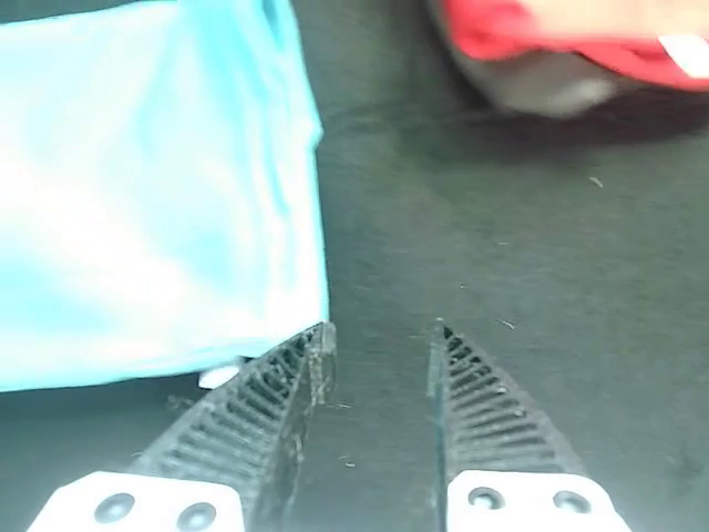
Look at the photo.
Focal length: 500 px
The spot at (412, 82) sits 22.1 centimetres from the camera.
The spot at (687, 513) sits 22.1 centimetres from the camera.
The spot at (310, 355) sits 12.2 centimetres from the camera.
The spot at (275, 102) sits 21.0 centimetres from the camera.
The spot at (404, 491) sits 22.0 centimetres from the camera.
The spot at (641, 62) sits 17.0 centimetres from the camera.
